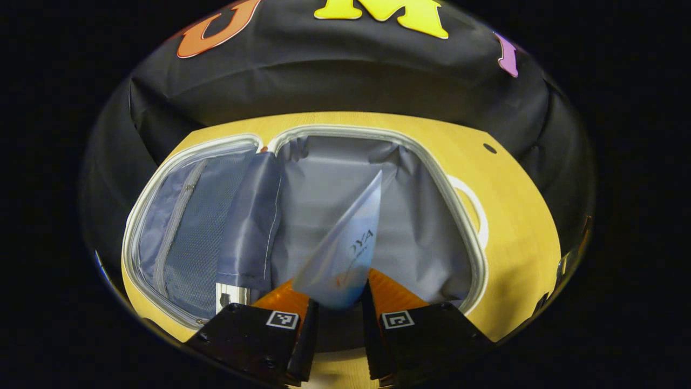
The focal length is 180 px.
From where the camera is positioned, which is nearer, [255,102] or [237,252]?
[237,252]

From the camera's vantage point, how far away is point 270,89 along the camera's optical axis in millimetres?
319

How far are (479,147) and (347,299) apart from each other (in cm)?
54.1

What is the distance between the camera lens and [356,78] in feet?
1.044

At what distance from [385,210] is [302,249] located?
120 millimetres

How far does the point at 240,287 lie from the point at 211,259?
6.0cm

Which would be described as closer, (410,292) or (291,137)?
(410,292)

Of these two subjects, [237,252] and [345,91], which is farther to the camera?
[345,91]

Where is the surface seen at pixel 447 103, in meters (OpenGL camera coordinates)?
(0.304, 0.312, -0.366)

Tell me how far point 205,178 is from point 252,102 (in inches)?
11.89

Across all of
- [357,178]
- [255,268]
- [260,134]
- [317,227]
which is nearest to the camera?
[255,268]

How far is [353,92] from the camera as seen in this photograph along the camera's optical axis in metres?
0.357

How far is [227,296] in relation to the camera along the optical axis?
0.083 metres

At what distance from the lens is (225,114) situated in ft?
1.140

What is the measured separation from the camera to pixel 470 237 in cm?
12.6

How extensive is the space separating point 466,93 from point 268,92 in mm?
557

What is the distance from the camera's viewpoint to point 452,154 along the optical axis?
32.9 centimetres

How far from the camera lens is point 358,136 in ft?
0.770

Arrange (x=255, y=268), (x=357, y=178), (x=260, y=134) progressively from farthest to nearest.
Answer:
(x=260, y=134)
(x=357, y=178)
(x=255, y=268)

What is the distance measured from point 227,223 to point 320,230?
0.107m

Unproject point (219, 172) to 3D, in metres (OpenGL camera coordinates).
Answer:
(-0.172, 0.037, -0.188)

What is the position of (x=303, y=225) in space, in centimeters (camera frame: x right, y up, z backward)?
(-4.9, -3.9, -19.9)

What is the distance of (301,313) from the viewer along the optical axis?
7.2 centimetres
